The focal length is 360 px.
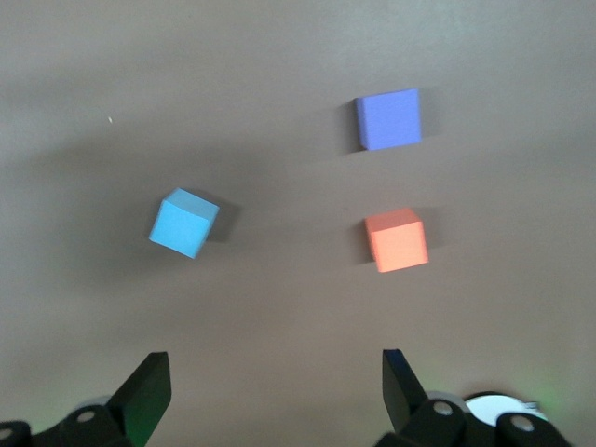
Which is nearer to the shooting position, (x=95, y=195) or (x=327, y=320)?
(x=95, y=195)

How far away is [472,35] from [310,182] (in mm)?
268

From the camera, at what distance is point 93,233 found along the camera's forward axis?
0.53 meters

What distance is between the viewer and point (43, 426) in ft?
2.20

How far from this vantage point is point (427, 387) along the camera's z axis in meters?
0.63

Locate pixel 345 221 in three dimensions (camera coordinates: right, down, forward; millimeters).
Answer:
(66, -5, 520)

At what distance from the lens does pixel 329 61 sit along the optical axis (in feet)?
1.46

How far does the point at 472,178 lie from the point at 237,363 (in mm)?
473

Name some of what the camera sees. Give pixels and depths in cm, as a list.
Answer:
- purple block (389, 119): 41.1 cm
- orange block (396, 239): 46.4 cm
- blue block (183, 222): 44.6 cm

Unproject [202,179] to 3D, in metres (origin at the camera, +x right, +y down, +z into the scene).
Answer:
(-0.136, -0.064, 0.501)

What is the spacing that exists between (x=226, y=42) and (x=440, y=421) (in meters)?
0.46

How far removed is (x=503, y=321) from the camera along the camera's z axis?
0.58 m

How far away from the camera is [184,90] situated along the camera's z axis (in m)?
0.46

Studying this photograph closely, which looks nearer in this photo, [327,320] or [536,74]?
[536,74]

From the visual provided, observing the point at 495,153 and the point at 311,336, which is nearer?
the point at 495,153

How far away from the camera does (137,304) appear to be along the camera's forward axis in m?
0.57

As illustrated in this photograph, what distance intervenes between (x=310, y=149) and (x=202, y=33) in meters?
0.19

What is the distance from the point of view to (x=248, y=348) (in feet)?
1.98
